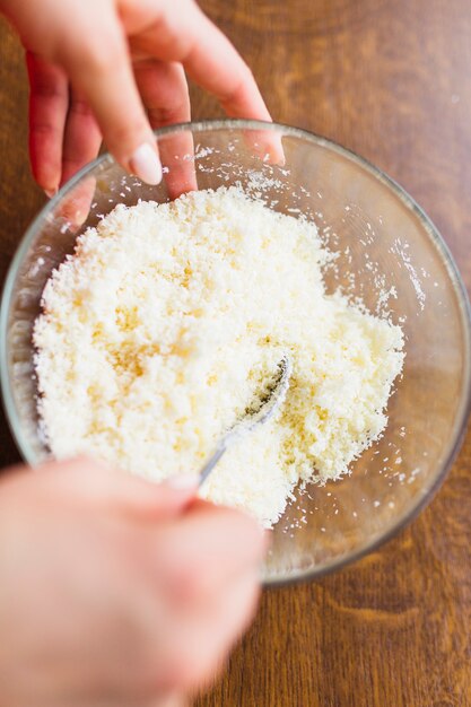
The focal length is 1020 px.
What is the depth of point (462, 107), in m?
0.520
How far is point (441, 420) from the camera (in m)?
0.429
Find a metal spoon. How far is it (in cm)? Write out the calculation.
Location: (253, 416)
Edge pixels: (199, 485), (291, 364)
Apparent size = √((291 − 199)² + (485 − 364)²) = 152 px
Real size ≈ 6.5 cm
Distance from the camera = focal length × real size ÷ apparent size = 1020 × 6.5 ÷ 152 = 43.6 cm
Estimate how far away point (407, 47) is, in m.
0.528
